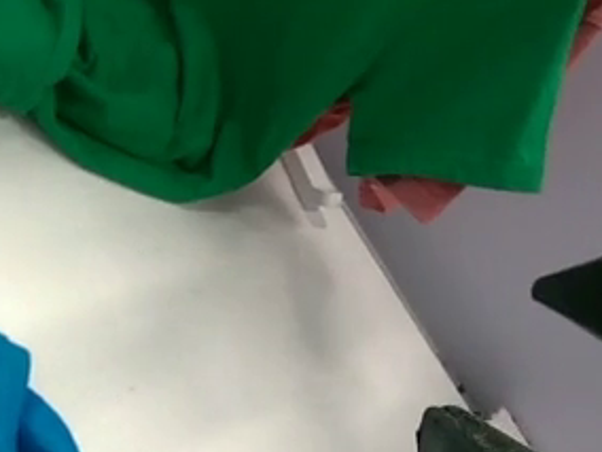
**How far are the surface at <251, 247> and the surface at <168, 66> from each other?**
16.5 cm.

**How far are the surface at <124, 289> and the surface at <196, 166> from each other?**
15.8 cm.

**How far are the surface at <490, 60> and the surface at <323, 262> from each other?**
26.2 cm.

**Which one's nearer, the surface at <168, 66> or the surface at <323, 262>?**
The surface at <168, 66>.

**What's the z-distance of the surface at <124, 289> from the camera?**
56.6 cm.

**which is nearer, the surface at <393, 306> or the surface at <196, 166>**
The surface at <196, 166>.

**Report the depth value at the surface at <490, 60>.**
61.3 cm.

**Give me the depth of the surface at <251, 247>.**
71.8 cm.

